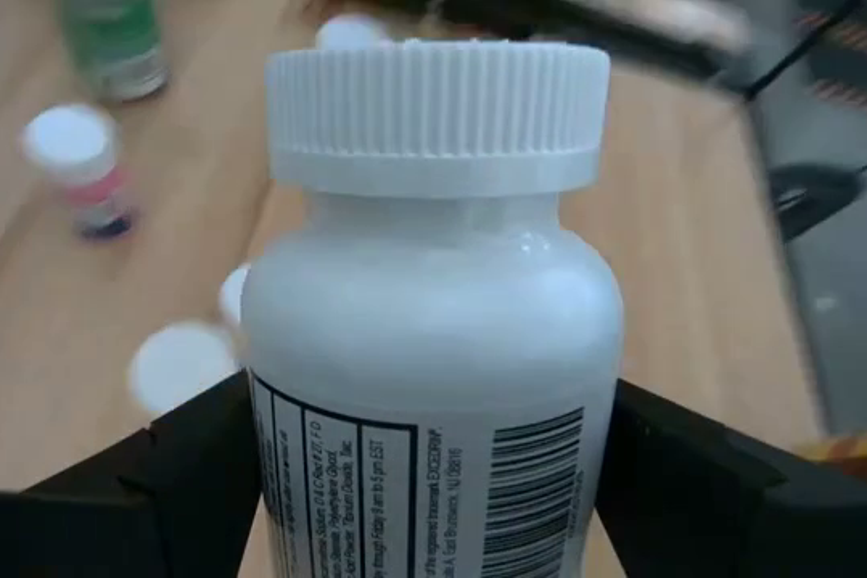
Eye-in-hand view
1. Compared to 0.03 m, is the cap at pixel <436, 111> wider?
no
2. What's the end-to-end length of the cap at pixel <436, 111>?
5 cm
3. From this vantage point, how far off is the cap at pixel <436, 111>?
6 cm
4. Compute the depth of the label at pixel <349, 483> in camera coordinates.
7 cm
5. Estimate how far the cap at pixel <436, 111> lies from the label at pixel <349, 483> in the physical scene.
5 cm
